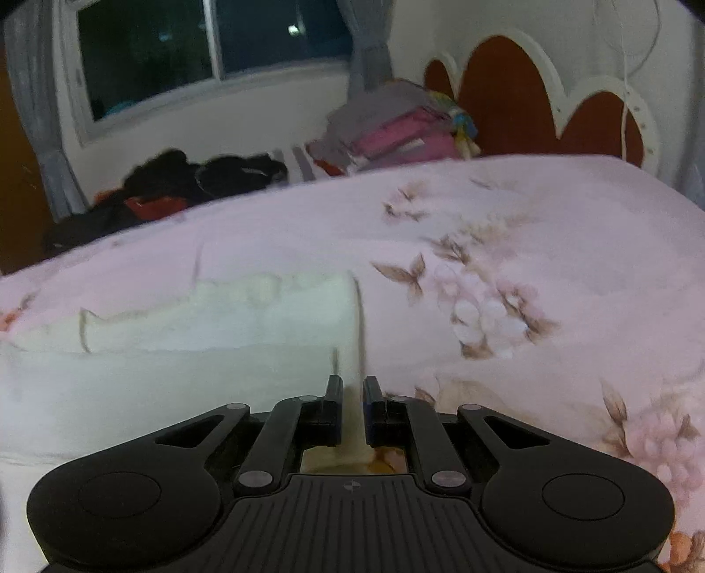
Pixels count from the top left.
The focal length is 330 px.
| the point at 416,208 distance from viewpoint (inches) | 14.7 |
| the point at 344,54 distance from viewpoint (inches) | 58.4 |
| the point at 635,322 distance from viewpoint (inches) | 8.4 |
